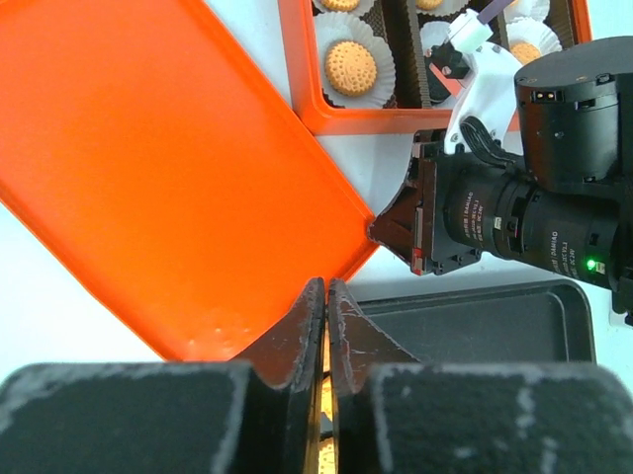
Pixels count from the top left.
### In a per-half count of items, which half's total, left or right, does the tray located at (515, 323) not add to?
left

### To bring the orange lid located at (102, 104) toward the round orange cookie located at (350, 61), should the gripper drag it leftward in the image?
no

